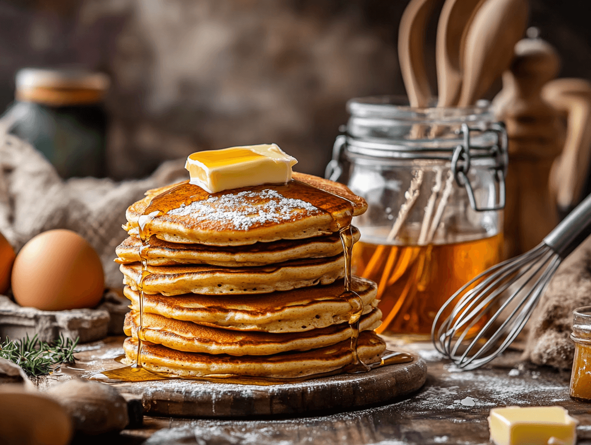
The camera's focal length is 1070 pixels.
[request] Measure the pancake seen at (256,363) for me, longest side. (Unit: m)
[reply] 0.138 meters.
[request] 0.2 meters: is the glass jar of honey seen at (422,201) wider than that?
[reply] No
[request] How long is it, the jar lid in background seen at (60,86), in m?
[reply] I'd put the jar lid in background seen at (60,86) at 0.077 meters.
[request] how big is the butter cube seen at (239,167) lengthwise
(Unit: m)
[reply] I make the butter cube seen at (239,167) about 0.060 meters.
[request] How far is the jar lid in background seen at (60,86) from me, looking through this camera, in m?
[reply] 0.889 meters, roughly.
